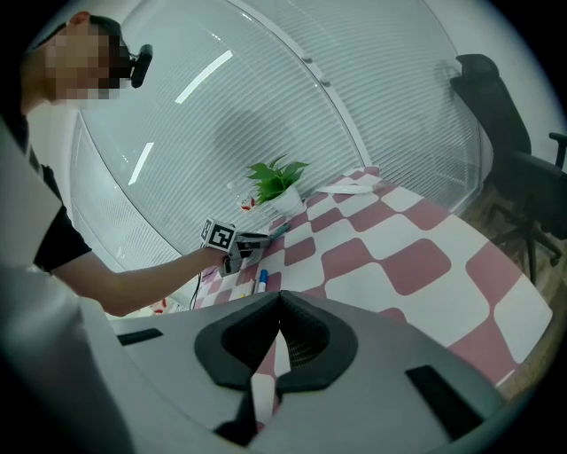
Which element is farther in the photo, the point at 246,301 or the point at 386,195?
the point at 386,195

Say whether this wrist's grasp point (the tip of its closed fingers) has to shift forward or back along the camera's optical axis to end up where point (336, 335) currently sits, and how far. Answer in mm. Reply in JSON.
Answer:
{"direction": "back", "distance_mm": 59}

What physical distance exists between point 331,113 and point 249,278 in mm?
627

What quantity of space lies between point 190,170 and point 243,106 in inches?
13.67

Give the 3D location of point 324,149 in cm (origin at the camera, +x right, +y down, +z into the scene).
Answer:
(16.5, -29.1, 46.3)

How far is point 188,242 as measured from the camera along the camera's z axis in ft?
2.322

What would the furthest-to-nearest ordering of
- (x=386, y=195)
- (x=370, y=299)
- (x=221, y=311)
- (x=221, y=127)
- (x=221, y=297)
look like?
1. (x=221, y=127)
2. (x=221, y=297)
3. (x=386, y=195)
4. (x=370, y=299)
5. (x=221, y=311)

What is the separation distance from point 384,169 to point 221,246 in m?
0.695

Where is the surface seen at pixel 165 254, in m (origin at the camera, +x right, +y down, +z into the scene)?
(-0.813, 0.204, 0.745)

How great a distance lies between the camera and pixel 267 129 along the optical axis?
1.416 feet

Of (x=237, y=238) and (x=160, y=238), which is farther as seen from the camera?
(x=160, y=238)

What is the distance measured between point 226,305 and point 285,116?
0.558 meters

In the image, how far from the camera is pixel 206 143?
0.451 meters

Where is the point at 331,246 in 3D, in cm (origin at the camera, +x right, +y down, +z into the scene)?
(10.1, 4.3, 25.9)

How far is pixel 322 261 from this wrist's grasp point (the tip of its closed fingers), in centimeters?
16.4

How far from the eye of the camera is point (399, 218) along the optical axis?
0.195 metres

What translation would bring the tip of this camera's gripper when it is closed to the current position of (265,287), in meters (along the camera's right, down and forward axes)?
(-0.030, 0.087, 0.173)

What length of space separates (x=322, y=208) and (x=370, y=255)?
22.5 centimetres

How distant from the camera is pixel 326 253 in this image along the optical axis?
254 millimetres

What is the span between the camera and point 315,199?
467 millimetres

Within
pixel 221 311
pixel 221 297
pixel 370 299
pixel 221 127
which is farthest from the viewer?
pixel 221 127

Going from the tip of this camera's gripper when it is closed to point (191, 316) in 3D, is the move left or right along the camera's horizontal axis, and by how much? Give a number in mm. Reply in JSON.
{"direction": "left", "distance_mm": 45}

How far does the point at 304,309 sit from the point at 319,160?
528mm

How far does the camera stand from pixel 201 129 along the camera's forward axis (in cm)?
42.0

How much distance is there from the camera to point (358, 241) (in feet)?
0.734

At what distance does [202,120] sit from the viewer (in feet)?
1.320

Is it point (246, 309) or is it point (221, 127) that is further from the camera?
point (221, 127)
